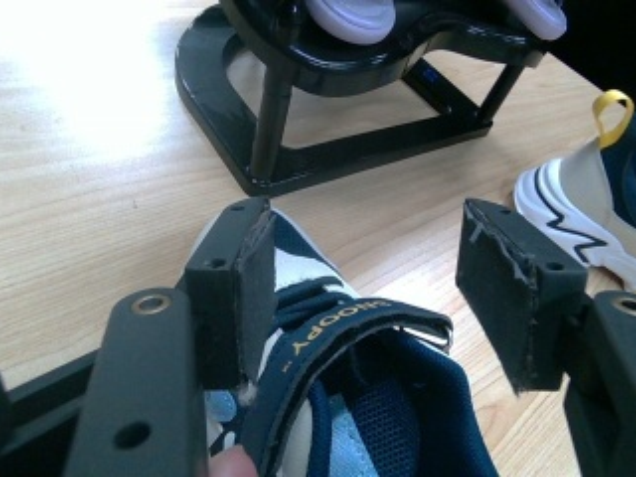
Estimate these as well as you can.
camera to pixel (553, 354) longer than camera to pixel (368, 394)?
No.
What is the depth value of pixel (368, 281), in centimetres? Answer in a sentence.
Measured from the camera, pixel (368, 281) is 27.2 centimeters away.
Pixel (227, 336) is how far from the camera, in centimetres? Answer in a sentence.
The depth of pixel (227, 336) is 8.2 centimeters.
